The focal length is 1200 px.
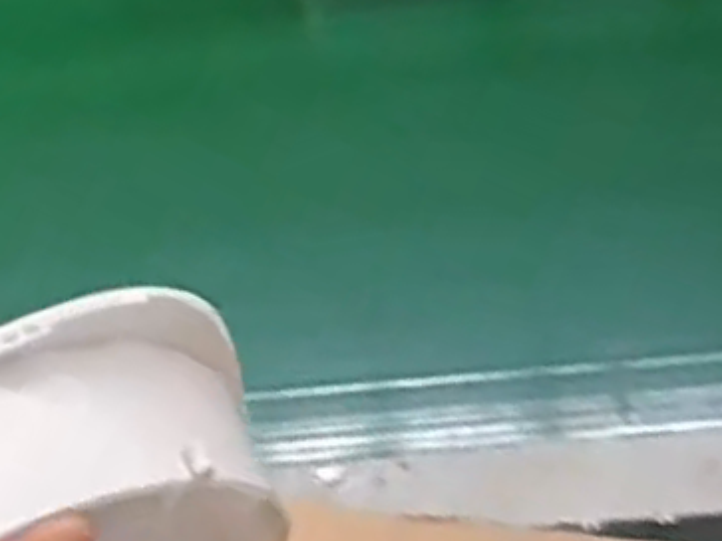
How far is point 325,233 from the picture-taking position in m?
0.691

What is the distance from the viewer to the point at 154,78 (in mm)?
718

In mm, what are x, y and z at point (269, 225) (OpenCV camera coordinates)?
(-52, -26, 694)

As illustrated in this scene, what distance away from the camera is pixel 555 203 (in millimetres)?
674

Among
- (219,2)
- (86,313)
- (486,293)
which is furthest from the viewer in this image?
(219,2)

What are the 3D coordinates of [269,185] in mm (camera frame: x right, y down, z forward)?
(-52, -49, 700)

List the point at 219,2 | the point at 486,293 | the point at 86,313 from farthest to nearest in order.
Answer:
the point at 219,2
the point at 486,293
the point at 86,313

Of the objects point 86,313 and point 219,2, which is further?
point 219,2

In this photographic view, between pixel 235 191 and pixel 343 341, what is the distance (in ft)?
0.357

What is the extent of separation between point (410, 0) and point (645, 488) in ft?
1.255

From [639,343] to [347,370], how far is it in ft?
0.517

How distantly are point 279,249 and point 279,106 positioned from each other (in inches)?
3.48

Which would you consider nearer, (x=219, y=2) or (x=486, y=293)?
(x=486, y=293)

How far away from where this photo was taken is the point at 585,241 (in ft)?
2.173

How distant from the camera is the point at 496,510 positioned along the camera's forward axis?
18.83 inches

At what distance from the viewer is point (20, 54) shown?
71.9 cm

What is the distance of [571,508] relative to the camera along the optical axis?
472mm

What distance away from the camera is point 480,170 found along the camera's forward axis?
0.689m

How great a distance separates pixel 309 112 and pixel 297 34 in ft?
0.179

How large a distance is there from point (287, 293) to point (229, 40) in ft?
0.538

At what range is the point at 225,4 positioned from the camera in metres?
0.743

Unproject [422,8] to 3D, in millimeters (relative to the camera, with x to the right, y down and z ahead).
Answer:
(38, -163, 740)
